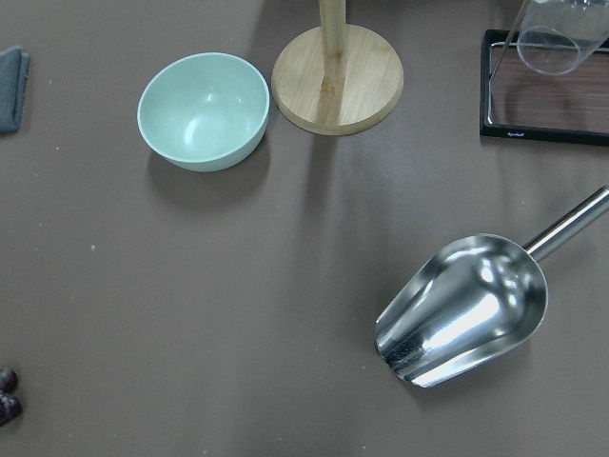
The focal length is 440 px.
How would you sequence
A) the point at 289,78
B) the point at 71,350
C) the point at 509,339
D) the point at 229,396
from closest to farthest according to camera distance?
the point at 509,339
the point at 229,396
the point at 71,350
the point at 289,78

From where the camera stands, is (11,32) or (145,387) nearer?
(145,387)

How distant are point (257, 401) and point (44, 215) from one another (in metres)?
0.303

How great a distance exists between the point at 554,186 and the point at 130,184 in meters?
0.439

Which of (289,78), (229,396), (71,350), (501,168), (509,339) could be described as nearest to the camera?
(509,339)

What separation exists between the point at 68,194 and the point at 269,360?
0.287 m

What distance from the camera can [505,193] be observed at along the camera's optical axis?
17.23 inches

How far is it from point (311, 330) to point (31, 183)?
35.3 centimetres

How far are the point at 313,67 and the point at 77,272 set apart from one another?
0.337 metres

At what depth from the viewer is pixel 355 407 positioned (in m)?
0.374

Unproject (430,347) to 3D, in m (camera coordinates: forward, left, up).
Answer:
(0.368, -0.104, -0.101)

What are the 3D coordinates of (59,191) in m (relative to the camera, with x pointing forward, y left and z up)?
(0.482, 0.270, 0.039)

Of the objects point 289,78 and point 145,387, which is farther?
point 289,78

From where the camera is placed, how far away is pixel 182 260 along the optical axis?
0.439m

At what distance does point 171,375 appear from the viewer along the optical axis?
39.7 centimetres

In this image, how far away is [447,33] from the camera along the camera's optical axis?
1.712ft

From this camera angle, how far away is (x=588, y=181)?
43.5cm

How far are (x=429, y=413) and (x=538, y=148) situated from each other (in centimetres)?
28.8

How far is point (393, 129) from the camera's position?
0.477 metres

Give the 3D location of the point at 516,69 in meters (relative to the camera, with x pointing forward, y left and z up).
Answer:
(0.488, -0.234, 0.175)

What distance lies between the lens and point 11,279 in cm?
44.6

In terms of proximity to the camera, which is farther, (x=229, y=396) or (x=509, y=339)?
(x=229, y=396)

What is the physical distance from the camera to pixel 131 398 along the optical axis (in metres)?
0.392
